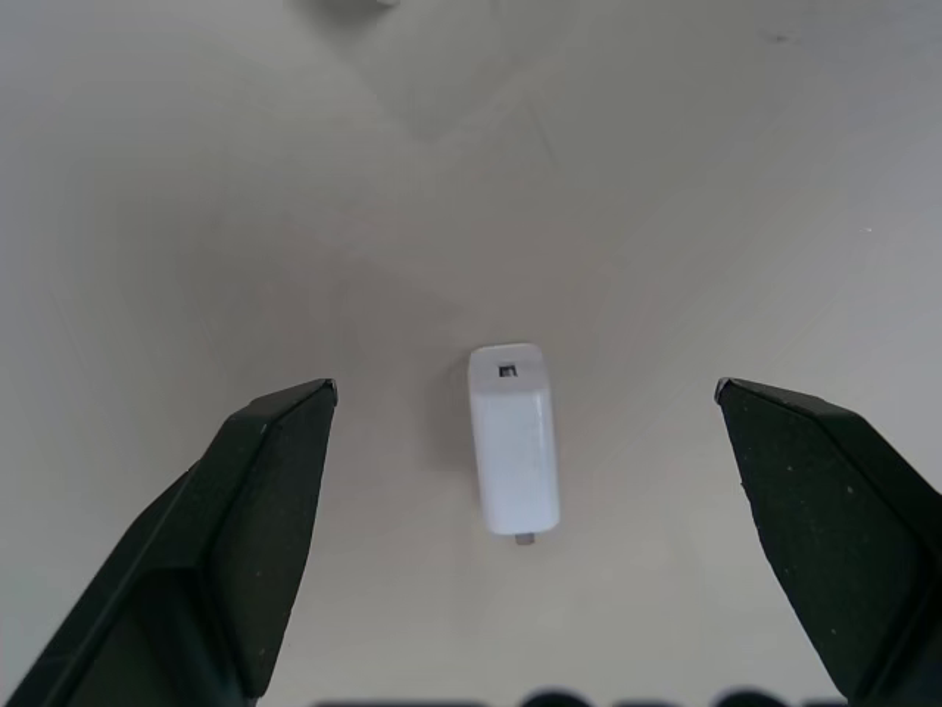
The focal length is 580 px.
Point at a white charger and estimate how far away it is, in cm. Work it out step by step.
Location: (514, 436)
Opposite edges: (473, 447), (554, 438)
Size in the image = √((554 − 473)² + (447 − 438)²) = 81 px
Actual size ≈ 2.2 cm
Depth = focal length × actual size / size in the image = 580 × 2.2 / 81 = 15.8 cm
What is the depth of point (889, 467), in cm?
6.8
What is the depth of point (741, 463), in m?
0.097
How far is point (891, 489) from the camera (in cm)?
6.5
